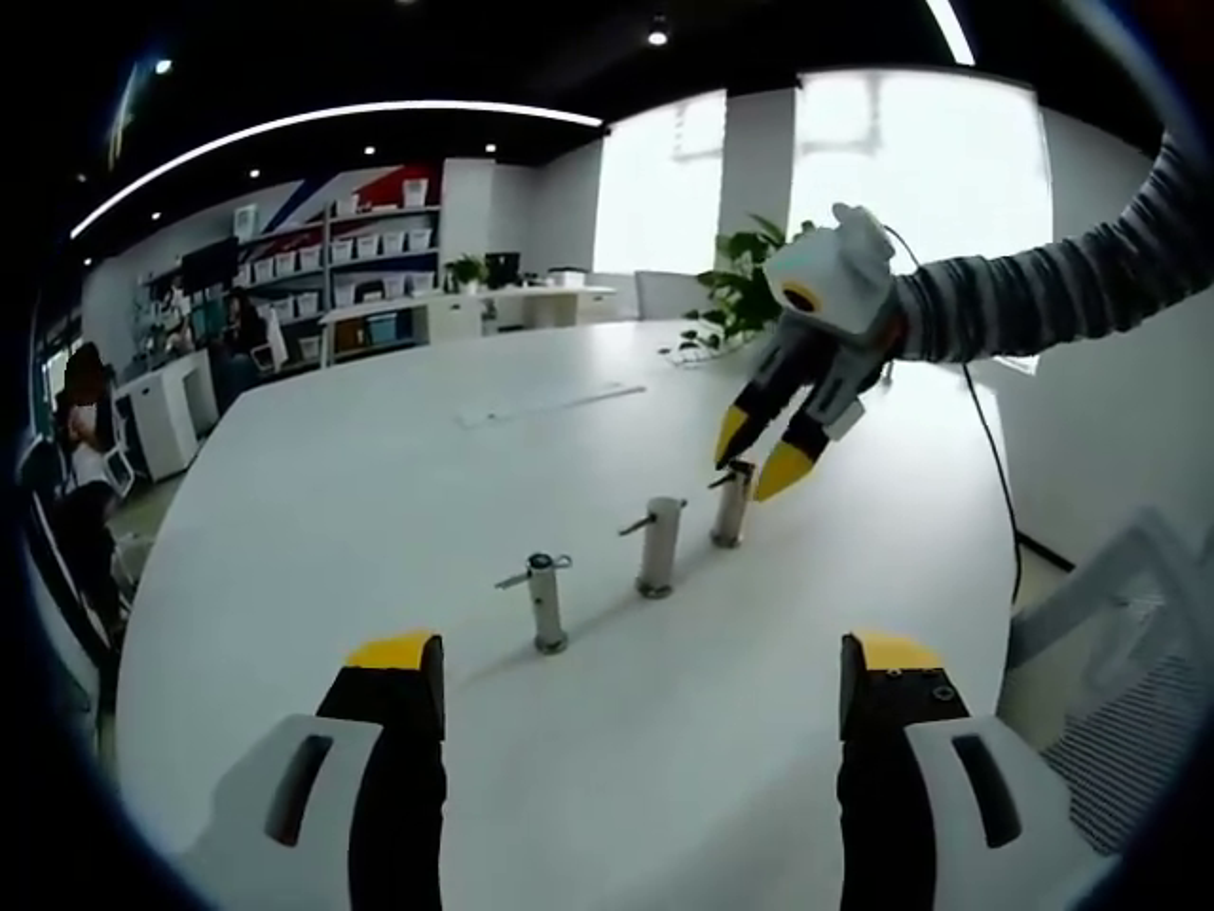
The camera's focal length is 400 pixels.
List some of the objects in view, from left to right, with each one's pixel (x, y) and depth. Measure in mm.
- white storage bin: [367, 245], 3494 mm
- white storage bin: [395, 285], 3977 mm
- white storage bin: [414, 190], 3628 mm
- white storage bin: [420, 240], 3939 mm
- white storage bin: [420, 281], 4134 mm
- white desk: [448, 317], 2432 mm
- green potted plant: [467, 272], 2871 mm
- white desk: [643, 712], 173 mm
- green potted plant: [744, 306], 797 mm

